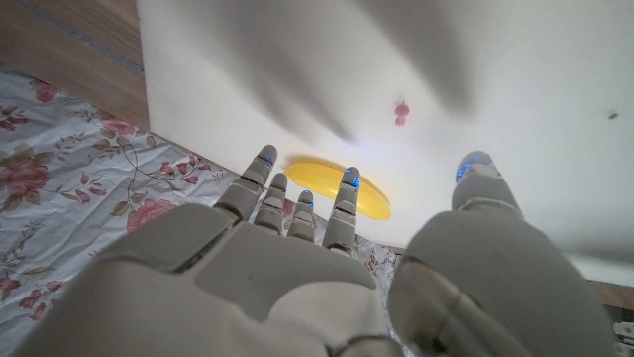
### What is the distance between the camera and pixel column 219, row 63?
17.4cm

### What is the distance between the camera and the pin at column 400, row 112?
15.5cm

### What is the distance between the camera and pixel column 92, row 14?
18.8cm

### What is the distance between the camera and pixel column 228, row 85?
19.5cm

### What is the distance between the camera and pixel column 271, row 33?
13.4cm

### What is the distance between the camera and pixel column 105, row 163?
41.8cm

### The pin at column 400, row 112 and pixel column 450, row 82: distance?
3.6cm

